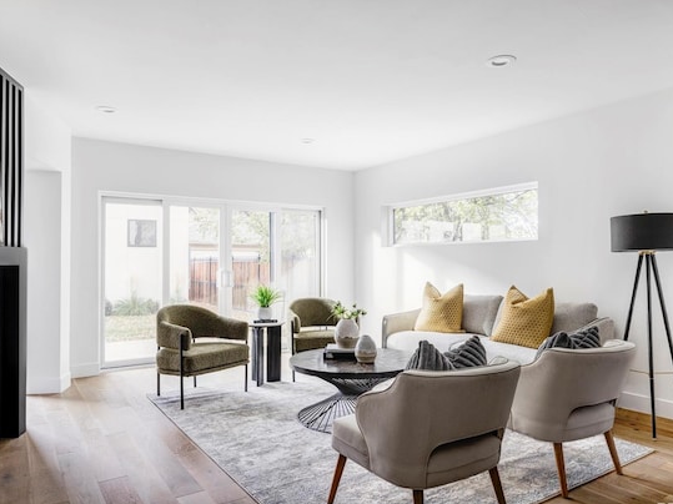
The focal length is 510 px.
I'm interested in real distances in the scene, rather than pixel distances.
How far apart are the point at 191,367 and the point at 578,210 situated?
144 inches

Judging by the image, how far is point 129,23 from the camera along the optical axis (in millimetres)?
2820

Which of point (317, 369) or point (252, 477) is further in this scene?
point (317, 369)

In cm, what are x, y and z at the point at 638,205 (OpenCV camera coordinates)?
(248, -39, 414)

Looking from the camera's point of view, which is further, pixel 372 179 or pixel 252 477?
pixel 372 179

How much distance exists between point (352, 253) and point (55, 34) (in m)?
4.95

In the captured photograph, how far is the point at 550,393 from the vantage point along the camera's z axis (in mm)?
2586

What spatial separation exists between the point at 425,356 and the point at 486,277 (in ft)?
11.2

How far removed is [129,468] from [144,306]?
3.07 meters

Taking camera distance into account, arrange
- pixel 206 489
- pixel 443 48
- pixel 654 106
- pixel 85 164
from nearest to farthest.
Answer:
1. pixel 206 489
2. pixel 443 48
3. pixel 654 106
4. pixel 85 164

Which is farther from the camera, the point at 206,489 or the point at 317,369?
the point at 317,369

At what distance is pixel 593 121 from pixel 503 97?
96 cm

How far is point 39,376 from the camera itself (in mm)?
4656

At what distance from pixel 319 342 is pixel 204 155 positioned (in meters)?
2.71

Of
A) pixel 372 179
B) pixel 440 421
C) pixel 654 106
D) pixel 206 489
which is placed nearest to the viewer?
pixel 440 421

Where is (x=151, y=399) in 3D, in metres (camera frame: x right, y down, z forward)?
(-1.62, 1.30, 4.43)

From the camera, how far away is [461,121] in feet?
15.8

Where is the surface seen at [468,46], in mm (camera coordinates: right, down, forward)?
(826, -1282, 3152)

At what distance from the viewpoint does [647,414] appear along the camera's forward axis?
13.2ft

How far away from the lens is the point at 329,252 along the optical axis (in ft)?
23.4

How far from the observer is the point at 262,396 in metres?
4.53

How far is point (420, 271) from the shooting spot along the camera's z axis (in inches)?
245

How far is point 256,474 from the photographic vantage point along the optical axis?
2870mm
